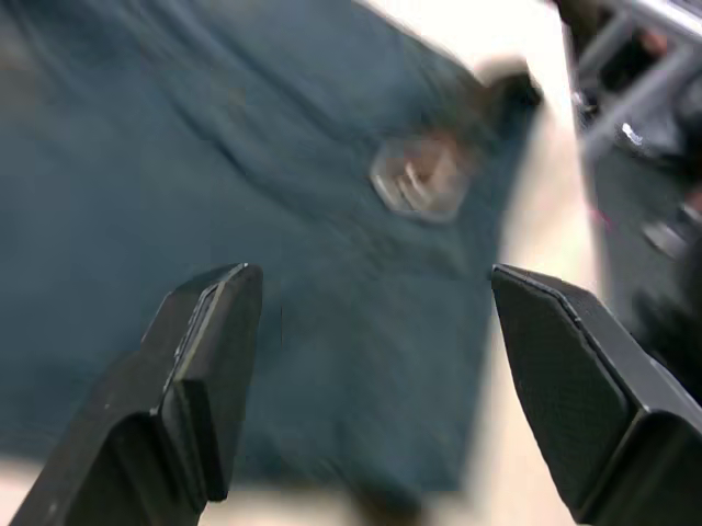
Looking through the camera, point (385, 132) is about 29 cm away.
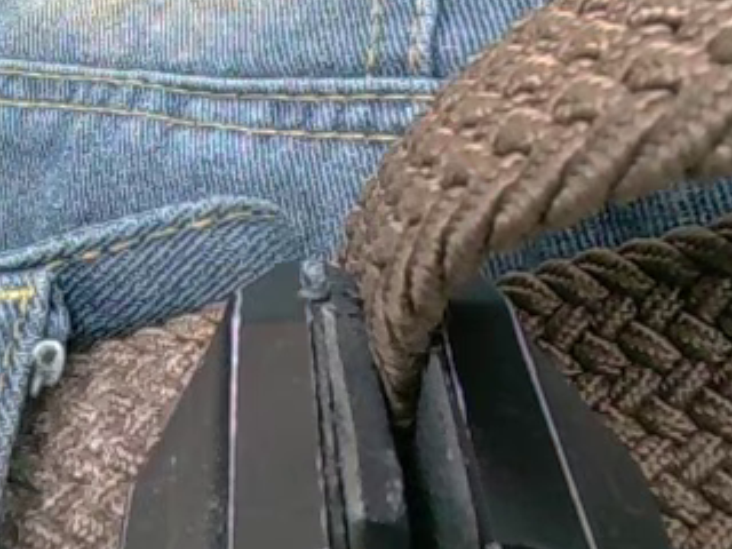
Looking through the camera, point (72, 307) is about 11 cm away.
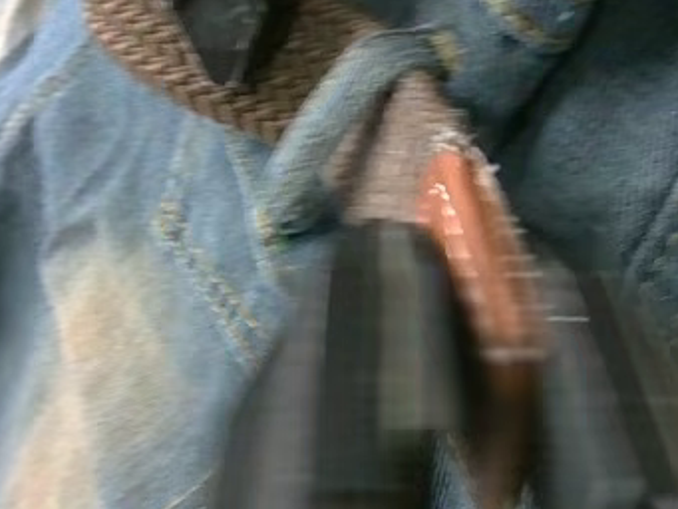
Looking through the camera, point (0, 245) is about 31 cm away.
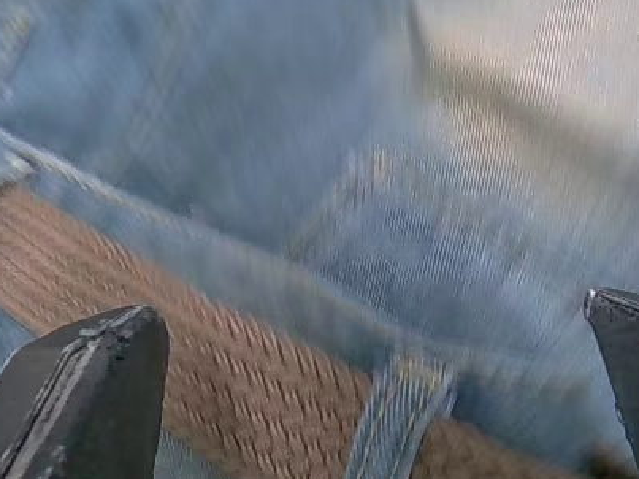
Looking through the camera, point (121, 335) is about 8 cm away.
